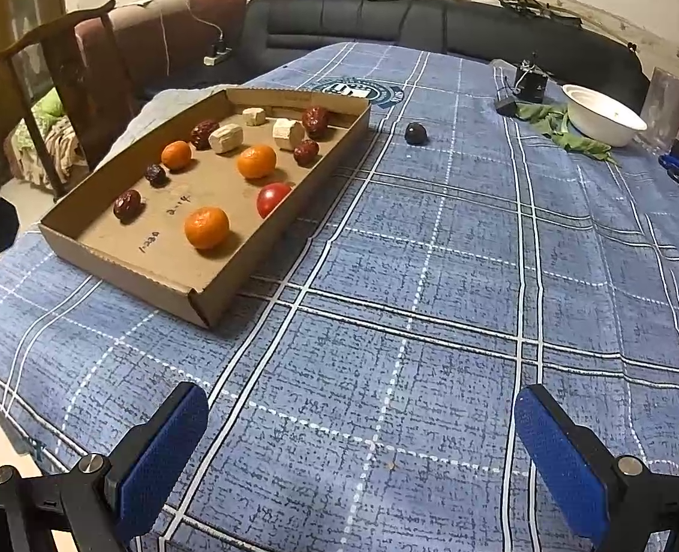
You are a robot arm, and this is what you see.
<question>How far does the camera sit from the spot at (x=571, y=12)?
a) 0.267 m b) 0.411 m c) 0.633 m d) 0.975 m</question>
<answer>d) 0.975 m</answer>
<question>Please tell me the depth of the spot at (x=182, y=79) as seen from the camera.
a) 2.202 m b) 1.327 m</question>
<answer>b) 1.327 m</answer>
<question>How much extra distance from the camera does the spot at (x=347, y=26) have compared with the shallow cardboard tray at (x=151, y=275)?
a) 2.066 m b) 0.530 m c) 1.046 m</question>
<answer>c) 1.046 m</answer>
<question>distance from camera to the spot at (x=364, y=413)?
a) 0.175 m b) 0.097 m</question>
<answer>a) 0.175 m</answer>
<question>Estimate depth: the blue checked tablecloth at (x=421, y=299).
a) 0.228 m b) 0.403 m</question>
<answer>a) 0.228 m</answer>
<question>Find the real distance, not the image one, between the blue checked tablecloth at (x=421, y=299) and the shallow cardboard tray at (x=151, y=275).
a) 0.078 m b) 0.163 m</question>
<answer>b) 0.163 m</answer>
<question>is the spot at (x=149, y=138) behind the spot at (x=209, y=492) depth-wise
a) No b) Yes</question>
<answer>b) Yes</answer>
